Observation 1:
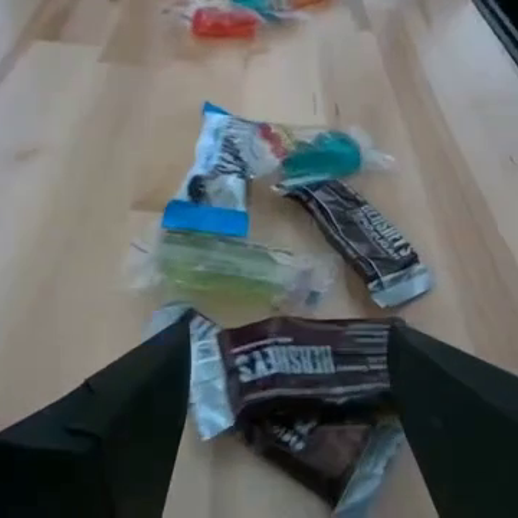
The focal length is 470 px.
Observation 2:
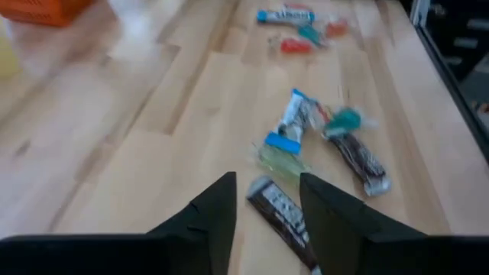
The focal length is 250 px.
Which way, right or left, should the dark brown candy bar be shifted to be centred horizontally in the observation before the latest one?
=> left
